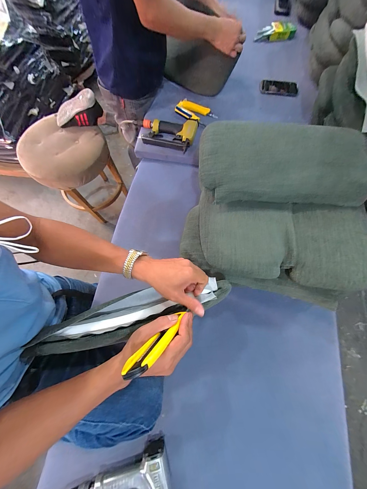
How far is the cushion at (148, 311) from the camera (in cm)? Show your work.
Opposite edges: (22, 358), (228, 281)
Actual size across the line of sight ≈ 44.7 cm
Apparent size = sqrt((228 - 22)^2 + (358 - 281)^2) = 220 px
Focal length ≈ 170 px
Distance = focal length * actual size / apparent size = 170 * 44.7 / 220 = 34.5 cm
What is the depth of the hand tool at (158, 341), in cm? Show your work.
Opposite edges: (121, 374), (187, 312)
Actual size across the line of sight ≈ 14.2 cm
Apparent size = sqrt((187 - 121)^2 + (374 - 312)^2) = 91 px
Distance = focal length * actual size / apparent size = 170 * 14.2 / 91 = 26.5 cm
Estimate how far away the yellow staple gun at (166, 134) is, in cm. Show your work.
Opposite edges: (142, 125), (194, 138)
Actual size across the line of sight ≈ 20.4 cm
Apparent size = sqrt((194 - 142)^2 + (138 - 125)^2) = 54 px
Distance = focal length * actual size / apparent size = 170 * 20.4 / 54 = 64.2 cm
